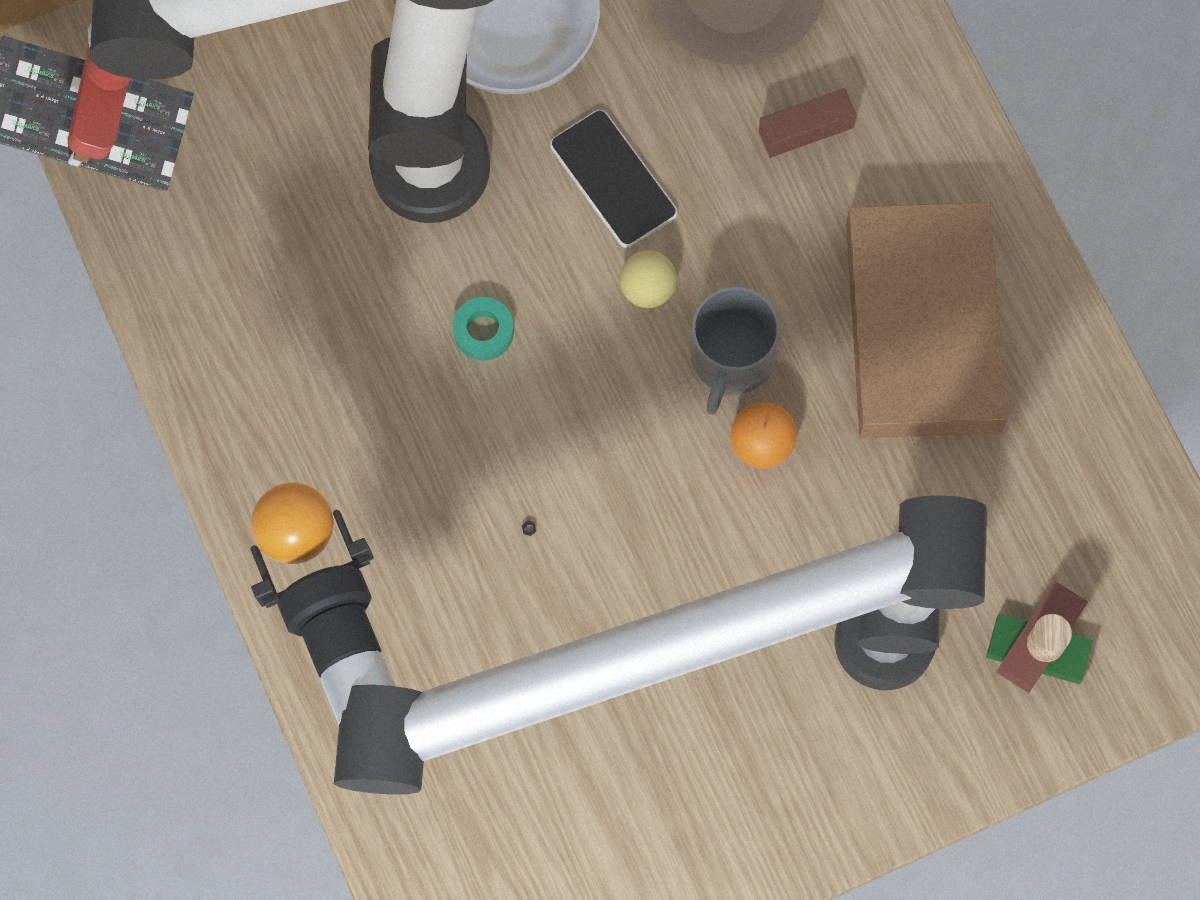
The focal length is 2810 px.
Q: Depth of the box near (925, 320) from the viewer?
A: 2.74 meters
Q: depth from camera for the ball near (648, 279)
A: 2.74 meters
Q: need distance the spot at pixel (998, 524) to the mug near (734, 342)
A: 0.31 meters
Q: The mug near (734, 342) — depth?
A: 2.78 meters
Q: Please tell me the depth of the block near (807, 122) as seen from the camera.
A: 2.81 meters
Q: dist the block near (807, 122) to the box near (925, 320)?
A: 0.24 meters
